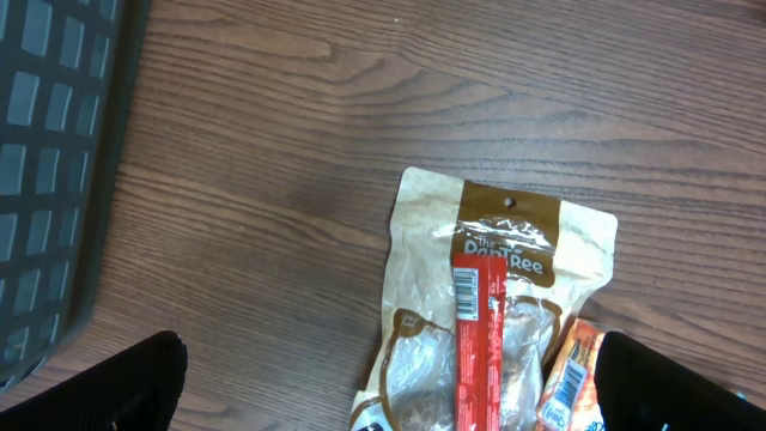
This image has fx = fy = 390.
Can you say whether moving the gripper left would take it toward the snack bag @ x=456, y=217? No
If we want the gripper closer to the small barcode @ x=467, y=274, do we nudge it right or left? Right
